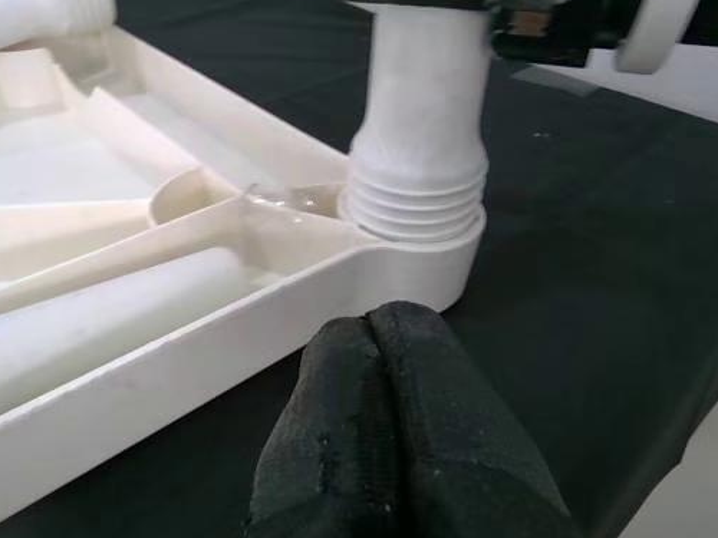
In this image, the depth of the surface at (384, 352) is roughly 8.2cm.
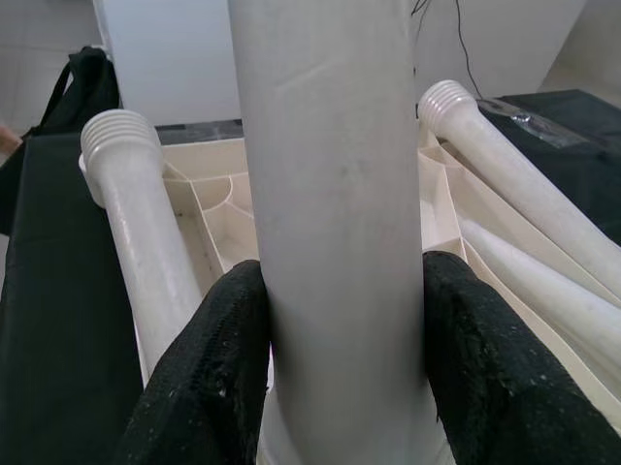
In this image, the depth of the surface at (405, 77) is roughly 7.4cm.
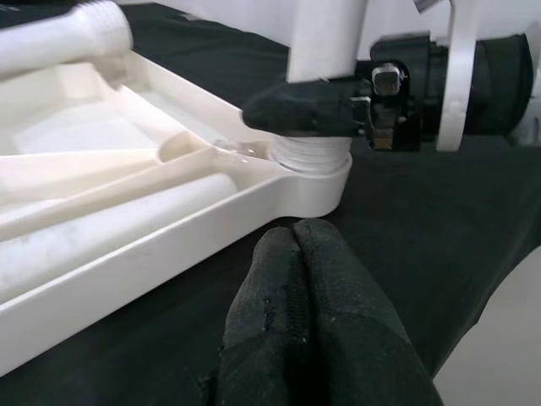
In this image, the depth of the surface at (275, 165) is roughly 22.2cm.
